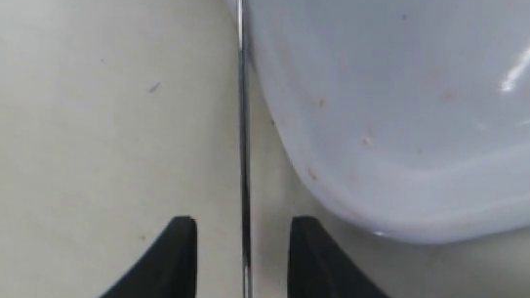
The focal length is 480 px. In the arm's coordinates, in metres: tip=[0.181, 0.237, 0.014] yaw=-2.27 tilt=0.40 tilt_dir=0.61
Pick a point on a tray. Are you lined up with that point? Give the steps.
Tray: pixel (404, 55)
Spot straight below the gripper: (270, 217)
Offset right in the image ~ 0.031 m
Offset up in the image ~ 0.048 m
Image right, in the arm's axes = (cos(yaw), sin(yaw)) = (cos(-2.27), sin(-2.27)) = (-0.644, -0.765)
Image up, in the arm's axes = (-sin(yaw), cos(yaw)) = (0.765, -0.644)
Move = offset right * image right + offset up * image up = 0.031 * (-0.644, -0.765) + 0.048 * (0.765, -0.644) = (0.017, -0.055) m
Target = tip + move = (0.181, 0.237) + (0.017, -0.055) = (0.198, 0.182) m
Distance to move = sqrt(0.017**2 + (-0.055)**2) = 0.058 m
Lined up (within 0.02 m)? 0.058 >= 0.02, so no
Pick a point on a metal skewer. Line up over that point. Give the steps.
Metal skewer: pixel (243, 105)
Spot straight below the gripper: (270, 217)
Offset right in the image ~ -0.010 m
Offset up in the image ~ 0.032 m
Image right, in the arm's axes = (cos(yaw), sin(yaw)) = (cos(-2.27), sin(-2.27)) = (-0.644, -0.765)
Image up, in the arm's axes = (-sin(yaw), cos(yaw)) = (0.765, -0.644)
Move = offset right * image right + offset up * image up = -0.010 * (-0.644, -0.765) + 0.032 * (0.765, -0.644) = (0.031, -0.013) m
Target = tip + move = (0.181, 0.237) + (0.031, -0.013) = (0.212, 0.224) m
Distance to move = sqrt(0.031**2 + (-0.013)**2) = 0.034 m
Lined up before the move (within 0.02 m)? 0.034 >= 0.02, so no
